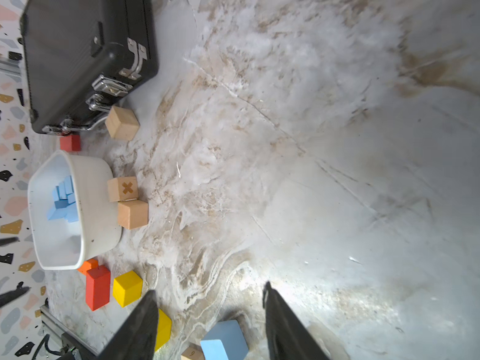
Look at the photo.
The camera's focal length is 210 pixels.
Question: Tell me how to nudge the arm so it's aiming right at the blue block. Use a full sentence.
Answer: Move 1.3 cm right and 12.0 cm down to align with the blue block.

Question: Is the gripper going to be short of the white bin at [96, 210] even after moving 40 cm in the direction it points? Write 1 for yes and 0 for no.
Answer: 0

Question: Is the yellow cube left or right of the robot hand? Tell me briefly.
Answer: Should be left.

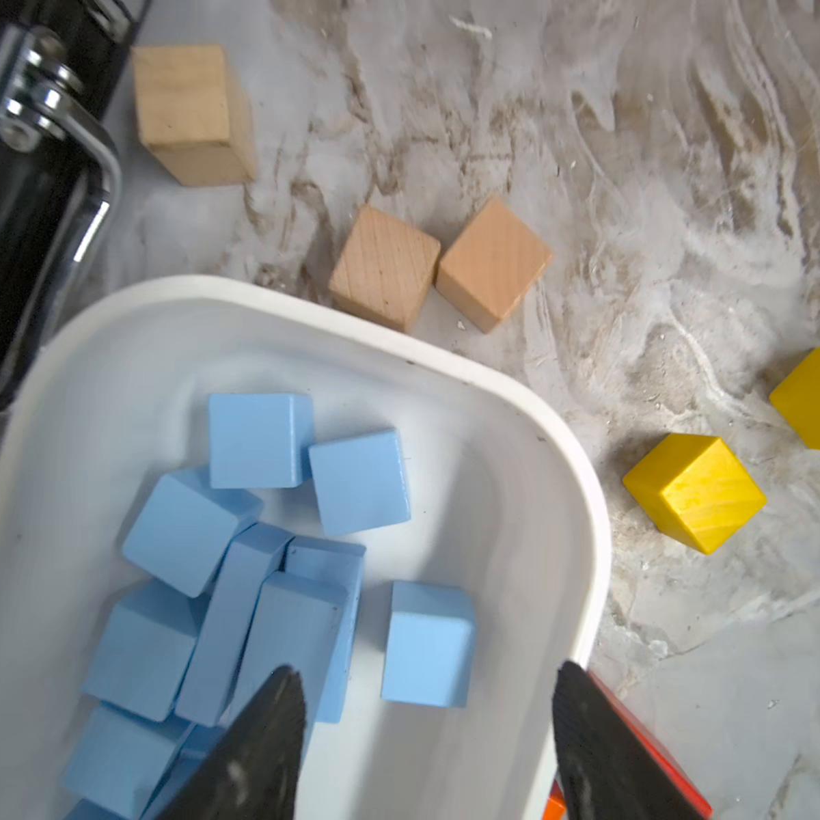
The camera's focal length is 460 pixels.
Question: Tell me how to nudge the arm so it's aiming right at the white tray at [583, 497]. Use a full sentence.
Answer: Move 4.1 cm right and 1.5 cm up to align with the white tray.

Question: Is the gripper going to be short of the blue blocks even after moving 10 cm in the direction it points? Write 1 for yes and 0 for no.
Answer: 0

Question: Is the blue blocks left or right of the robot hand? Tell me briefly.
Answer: Should be left.

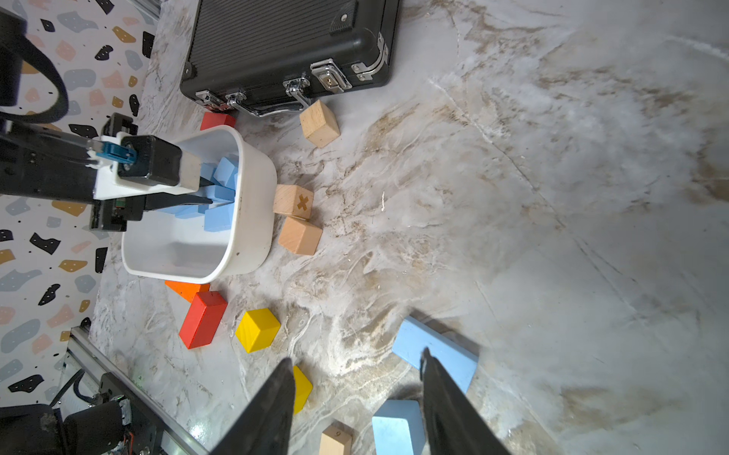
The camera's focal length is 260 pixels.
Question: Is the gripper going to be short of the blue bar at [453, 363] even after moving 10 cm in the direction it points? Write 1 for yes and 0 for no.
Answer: 0

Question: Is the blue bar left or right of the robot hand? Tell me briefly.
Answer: Should be right.

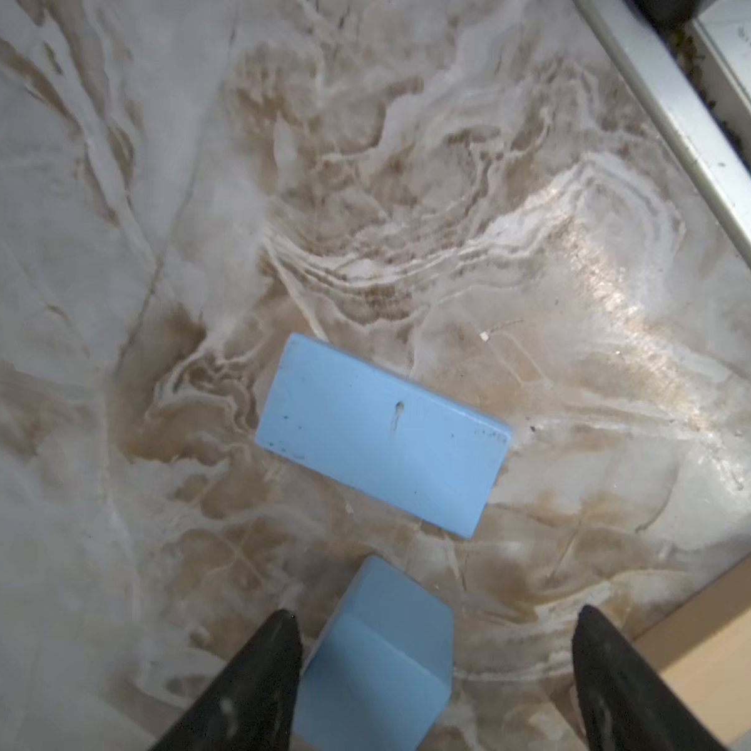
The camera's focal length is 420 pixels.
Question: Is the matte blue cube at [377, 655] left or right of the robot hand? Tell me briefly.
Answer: Should be left.

